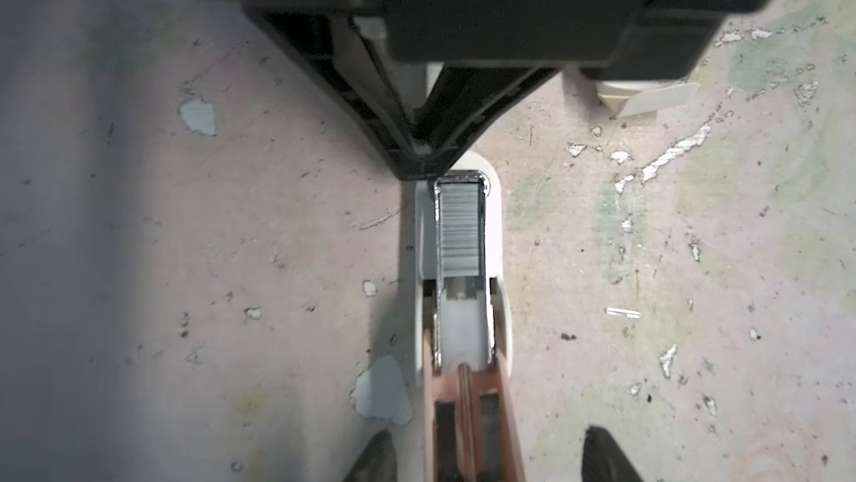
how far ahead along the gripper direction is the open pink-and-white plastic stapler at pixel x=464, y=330 39 mm forward.
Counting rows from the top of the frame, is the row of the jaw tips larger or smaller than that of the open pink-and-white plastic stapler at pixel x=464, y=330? The row number is larger for the jaw tips.
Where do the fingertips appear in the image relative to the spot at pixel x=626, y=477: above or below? The fingertips appear above the spot at pixel x=626, y=477 in the image.
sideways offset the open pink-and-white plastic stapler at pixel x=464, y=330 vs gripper 5 mm to the left or so.
